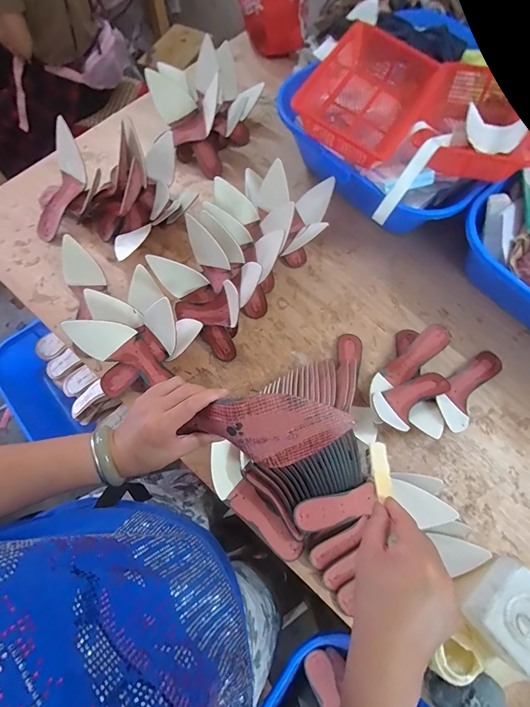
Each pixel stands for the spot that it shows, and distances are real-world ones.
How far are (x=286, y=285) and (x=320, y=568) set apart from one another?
0.582 metres

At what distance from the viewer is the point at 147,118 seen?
2.900 feet

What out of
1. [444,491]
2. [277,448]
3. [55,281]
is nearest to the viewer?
[277,448]

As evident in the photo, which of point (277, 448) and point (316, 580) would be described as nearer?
point (277, 448)

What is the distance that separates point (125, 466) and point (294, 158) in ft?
2.893

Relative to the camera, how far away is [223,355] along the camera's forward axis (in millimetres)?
724

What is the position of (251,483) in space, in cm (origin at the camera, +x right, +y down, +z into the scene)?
(-2.6, 24.1, 62.1)

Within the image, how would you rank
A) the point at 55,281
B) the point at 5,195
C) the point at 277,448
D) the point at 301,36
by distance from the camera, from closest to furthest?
the point at 277,448 < the point at 55,281 < the point at 5,195 < the point at 301,36

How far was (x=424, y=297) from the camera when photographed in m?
0.810

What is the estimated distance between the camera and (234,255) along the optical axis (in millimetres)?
714

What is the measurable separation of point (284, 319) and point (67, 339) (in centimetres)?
48.2

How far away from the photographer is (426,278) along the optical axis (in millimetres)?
832

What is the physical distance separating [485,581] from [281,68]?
144.6 centimetres

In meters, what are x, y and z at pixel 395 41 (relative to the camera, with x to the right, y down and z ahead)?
(0.306, -0.733, 0.786)

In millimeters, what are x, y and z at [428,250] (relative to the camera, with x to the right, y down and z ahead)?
(418, -263, 854)

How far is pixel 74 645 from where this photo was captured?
180mm

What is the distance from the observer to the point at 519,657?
0.466 metres

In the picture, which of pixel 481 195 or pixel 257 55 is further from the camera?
pixel 257 55

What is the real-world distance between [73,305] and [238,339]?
0.389 metres

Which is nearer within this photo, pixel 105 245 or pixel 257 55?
pixel 105 245

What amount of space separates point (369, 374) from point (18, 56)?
148.7 cm

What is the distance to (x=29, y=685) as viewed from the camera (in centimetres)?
15.7

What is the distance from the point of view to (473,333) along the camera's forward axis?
30.31 inches
